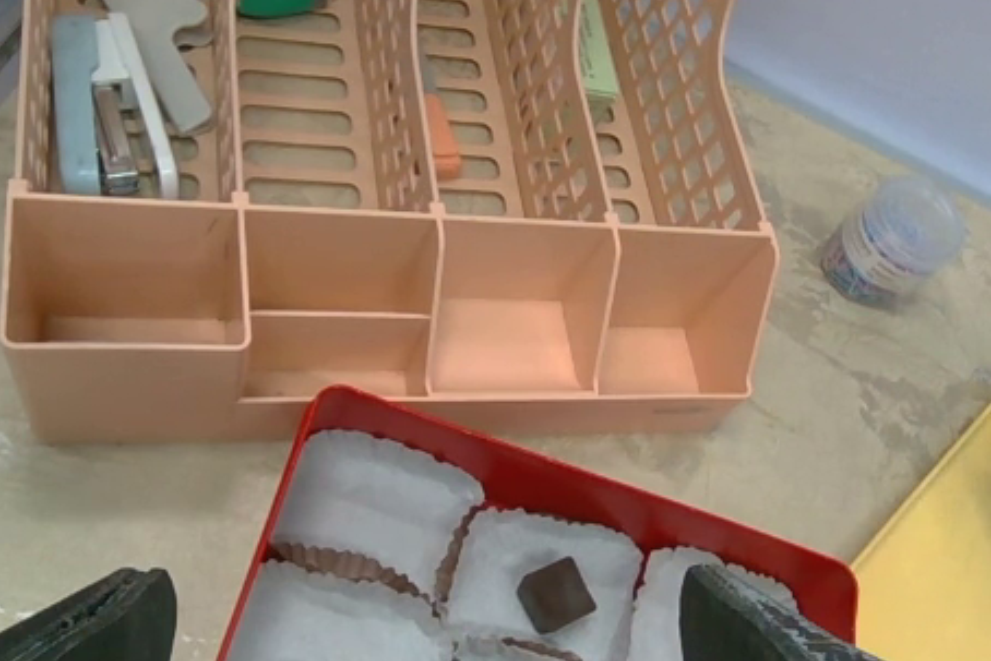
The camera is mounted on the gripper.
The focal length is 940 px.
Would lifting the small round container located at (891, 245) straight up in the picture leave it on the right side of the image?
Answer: Yes
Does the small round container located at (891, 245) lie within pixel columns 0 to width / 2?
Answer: No
